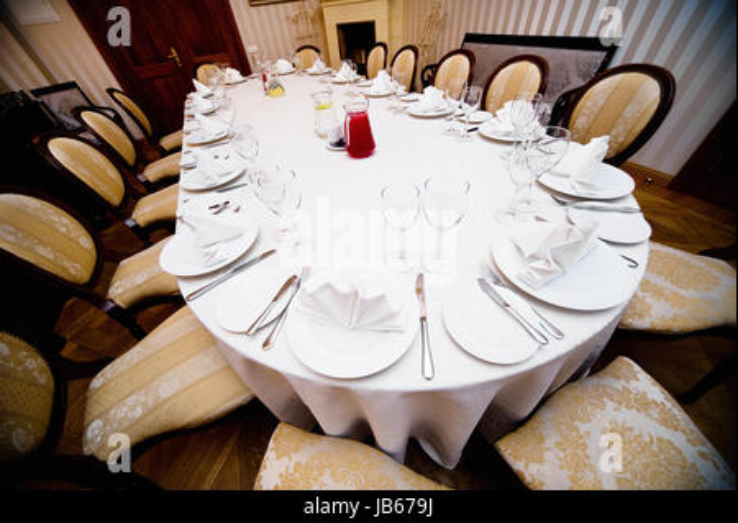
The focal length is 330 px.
The distance from the camera to the white dinner plate at pixel (x=576, y=281) is 69.8cm.
The true length of the stemmed glassware at pixel (x=443, y=209), not its pixel size, is 23.3cm.
Comparing the stemmed glassware at pixel (x=443, y=209) with the folded white napkin at pixel (x=355, y=300), the object at greater depth is the stemmed glassware.
The nearer to the camera, of the chair cushion at pixel (x=332, y=466) and the red glass pitcher, is the chair cushion.
The estimate for the length of the folded white napkin at pixel (x=355, y=300) is 20.4cm.
